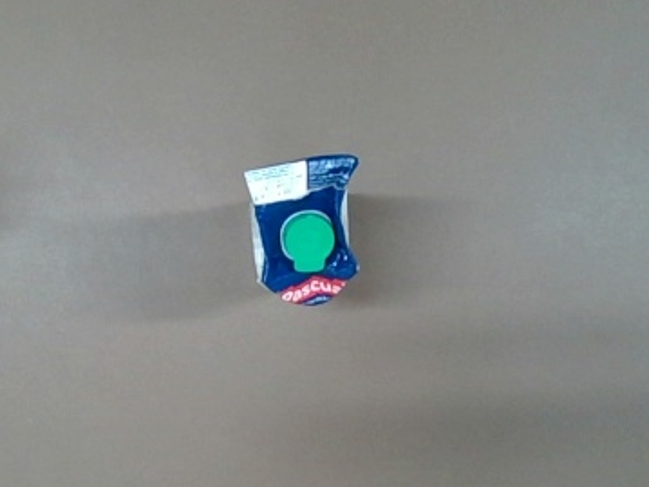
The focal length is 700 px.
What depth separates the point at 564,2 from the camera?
64.3cm

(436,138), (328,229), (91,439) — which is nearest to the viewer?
(328,229)

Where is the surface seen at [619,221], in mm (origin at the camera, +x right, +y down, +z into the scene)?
(253, -17, 639)

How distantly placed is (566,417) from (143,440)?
37.0cm

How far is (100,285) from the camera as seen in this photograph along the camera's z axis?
586mm

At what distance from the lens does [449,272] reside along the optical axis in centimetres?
62.0

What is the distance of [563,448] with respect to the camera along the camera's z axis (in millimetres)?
623

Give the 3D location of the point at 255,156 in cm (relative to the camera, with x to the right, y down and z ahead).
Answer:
(-6.0, -7.4, 60.7)

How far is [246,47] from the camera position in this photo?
2.005 ft

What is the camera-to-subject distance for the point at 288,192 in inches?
16.29

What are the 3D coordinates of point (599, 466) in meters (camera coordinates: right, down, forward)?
(0.241, 0.196, 0.626)

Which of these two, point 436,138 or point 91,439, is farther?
point 436,138

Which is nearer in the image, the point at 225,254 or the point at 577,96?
the point at 225,254

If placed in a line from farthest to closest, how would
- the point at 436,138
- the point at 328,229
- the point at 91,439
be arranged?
the point at 436,138 → the point at 91,439 → the point at 328,229

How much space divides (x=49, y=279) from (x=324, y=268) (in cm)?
28.7

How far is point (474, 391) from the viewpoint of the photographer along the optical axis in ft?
2.02

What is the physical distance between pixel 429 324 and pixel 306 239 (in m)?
0.24

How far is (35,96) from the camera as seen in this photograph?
0.59 meters

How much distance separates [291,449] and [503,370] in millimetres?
196

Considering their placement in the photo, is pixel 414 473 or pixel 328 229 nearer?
pixel 328 229

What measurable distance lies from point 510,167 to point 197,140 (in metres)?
0.27

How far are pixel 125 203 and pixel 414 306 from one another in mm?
264

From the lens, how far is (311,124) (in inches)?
24.15
